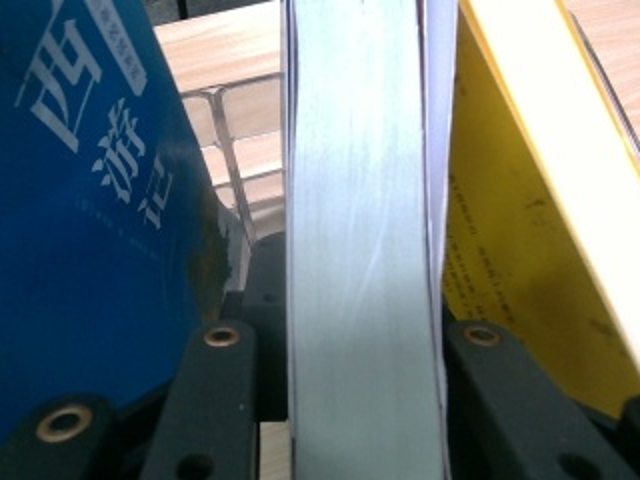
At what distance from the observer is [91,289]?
0.369ft

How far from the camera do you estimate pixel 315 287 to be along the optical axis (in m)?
0.065

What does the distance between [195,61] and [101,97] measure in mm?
241

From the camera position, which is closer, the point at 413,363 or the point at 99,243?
the point at 413,363

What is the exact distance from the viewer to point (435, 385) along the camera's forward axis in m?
0.066

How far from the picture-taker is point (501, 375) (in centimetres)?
6.4

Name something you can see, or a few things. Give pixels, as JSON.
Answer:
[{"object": "blue book", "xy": [13, 261]}, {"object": "yellow book", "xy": [511, 231]}]

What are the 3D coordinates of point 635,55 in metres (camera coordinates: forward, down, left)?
(0.385, -0.156, -0.264)

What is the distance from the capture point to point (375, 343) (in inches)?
2.58

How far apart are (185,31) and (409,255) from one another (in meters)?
0.333

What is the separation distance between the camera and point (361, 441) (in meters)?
0.065

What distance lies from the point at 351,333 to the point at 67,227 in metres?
0.075

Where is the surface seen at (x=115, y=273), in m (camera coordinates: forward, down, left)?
(0.126, 0.010, 0.062)

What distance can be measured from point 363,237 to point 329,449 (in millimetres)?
32

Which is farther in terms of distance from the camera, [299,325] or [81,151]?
[81,151]

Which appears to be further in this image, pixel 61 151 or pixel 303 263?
pixel 61 151

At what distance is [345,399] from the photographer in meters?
0.065

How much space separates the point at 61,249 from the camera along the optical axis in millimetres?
98
